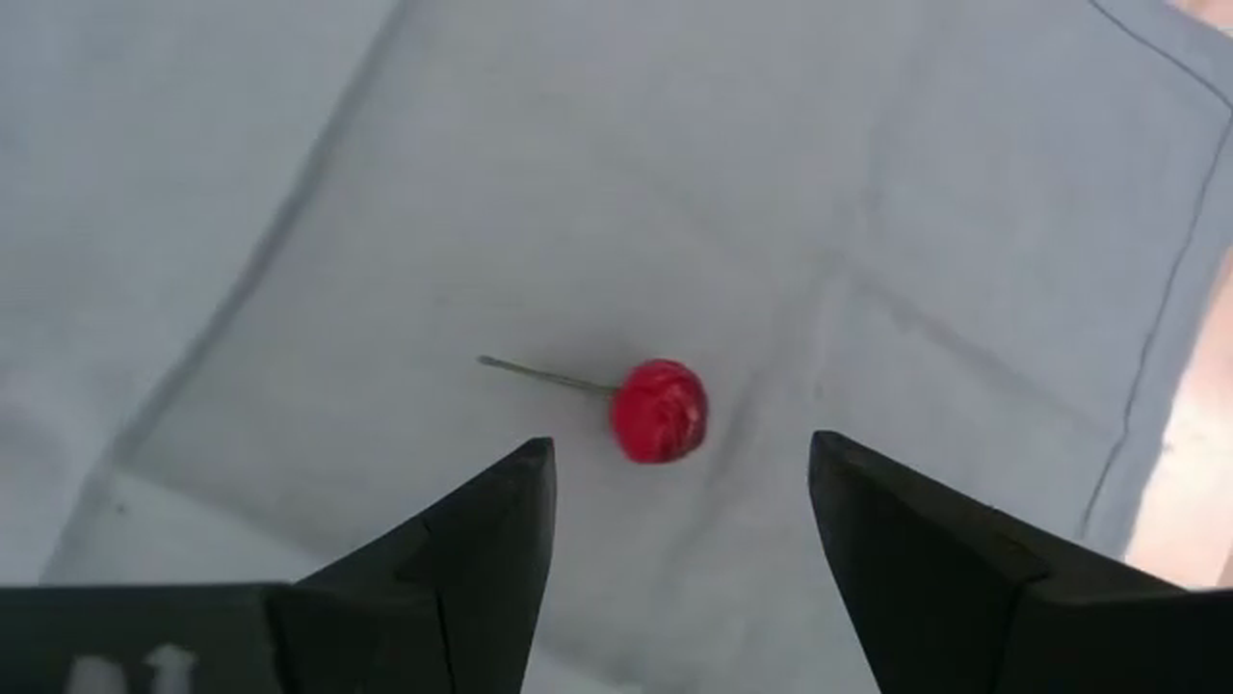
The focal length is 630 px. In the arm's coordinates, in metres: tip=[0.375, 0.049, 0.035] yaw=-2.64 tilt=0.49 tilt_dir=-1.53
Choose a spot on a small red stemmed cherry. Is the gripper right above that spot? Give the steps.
Small red stemmed cherry: at (657, 409)
Where the gripper would land: (640, 452)
Offset right in the picture ≈ 0.003 m
Offset up in the picture ≈ 0.008 m
Picture right, in the arm's axes = (cos(yaw), sin(yaw)) = (cos(-2.64), sin(-2.64)) = (-0.877, -0.481)
Picture up, in the arm's axes = (-sin(yaw), cos(yaw)) = (0.481, -0.877)
Move = offset right × picture right + offset up × picture up = 0.003 × (-0.877, -0.481) + 0.008 × (0.481, -0.877) = (0.001, -0.008) m
New position = tip + move = (0.375, 0.049) + (0.001, -0.008) = (0.376, 0.041) m
Length of the move = √(0.001² + (-0.008)²) = 0.008 m
Lined up (within 0.02 m)? 0.008 < 0.02, so yes
